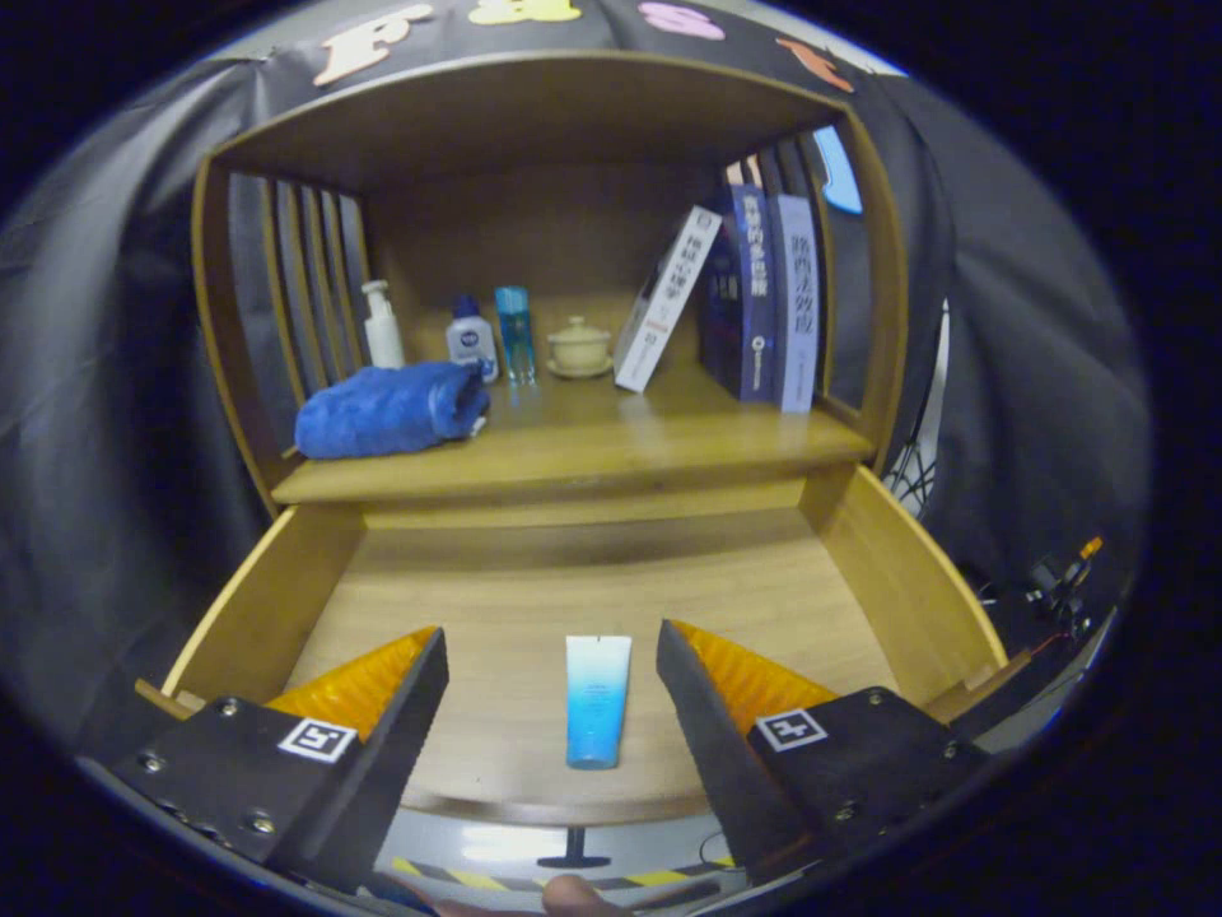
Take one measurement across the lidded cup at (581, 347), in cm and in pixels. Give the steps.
Real size ≈ 7.8 cm
Edges: (547, 347), (611, 347)
Apparent size = 611 - 547 = 64 px
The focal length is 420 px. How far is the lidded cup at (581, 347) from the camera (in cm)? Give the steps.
Distance = focal length × real size / apparent size = 420 × 7.8 / 64 = 51.2 cm
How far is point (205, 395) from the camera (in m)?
0.535
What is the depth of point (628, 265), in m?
0.507
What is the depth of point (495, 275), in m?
0.517
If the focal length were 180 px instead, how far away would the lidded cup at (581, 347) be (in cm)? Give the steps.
Distance = focal length × real size / apparent size = 180 × 7.8 / 64 = 21.9 cm
